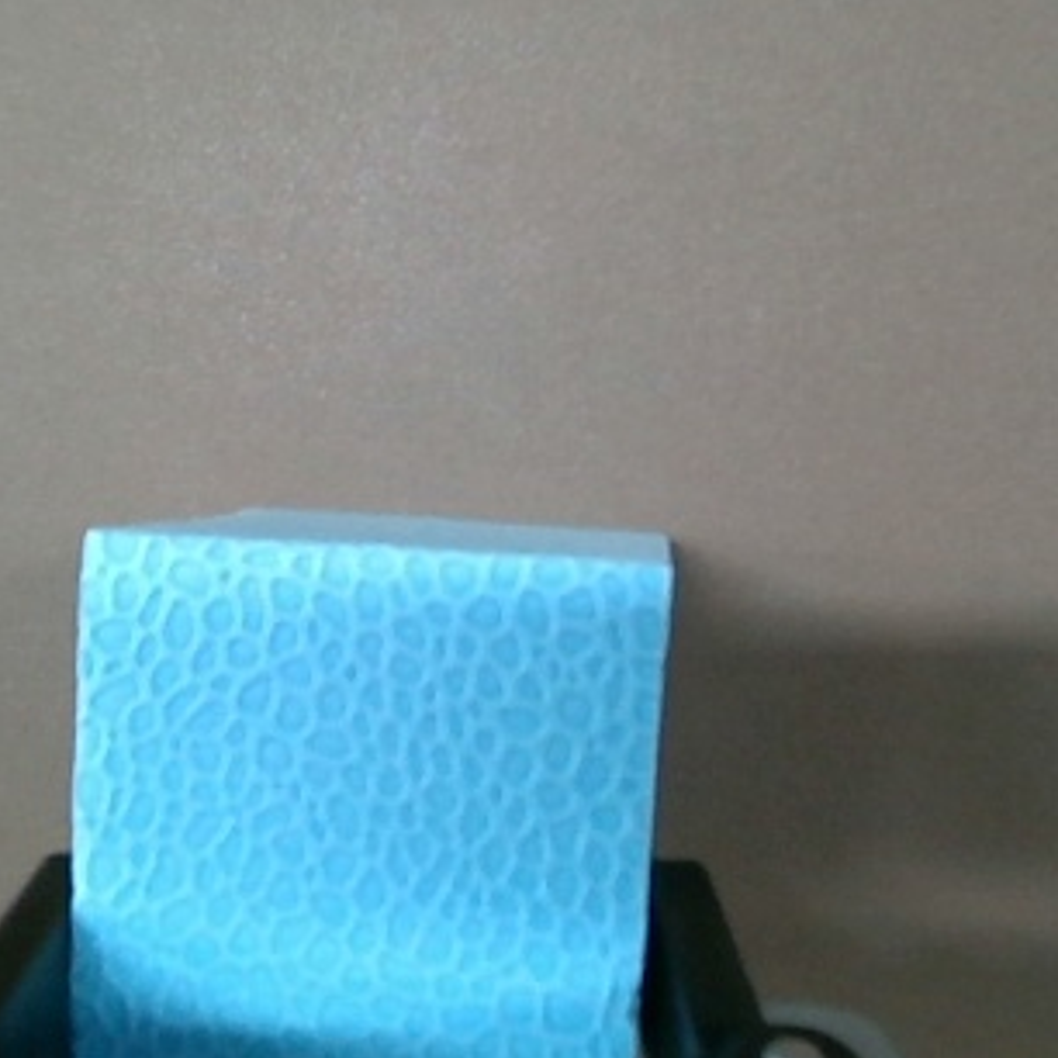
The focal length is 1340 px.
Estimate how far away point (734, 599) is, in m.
0.189
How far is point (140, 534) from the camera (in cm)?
13.8
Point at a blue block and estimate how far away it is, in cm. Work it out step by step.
Pixel: (368, 776)
Edge pixels: (78, 817), (647, 860)
Size in the image = sqrt((647 - 78)**2 + (860 - 817)**2) = 571 px
Actual size ~ 5.8 cm
Depth = focal length * actual size / size in the image = 1340 * 5.8 / 571 = 13.6 cm
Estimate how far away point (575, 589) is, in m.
0.132
